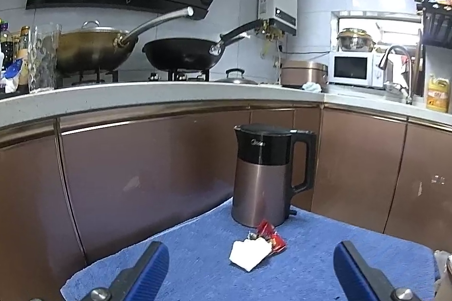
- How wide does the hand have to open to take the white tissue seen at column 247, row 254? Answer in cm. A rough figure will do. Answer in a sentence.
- I'd estimate 8 cm.
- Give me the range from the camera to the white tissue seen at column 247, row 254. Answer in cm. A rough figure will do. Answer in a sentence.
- It's about 46 cm away.
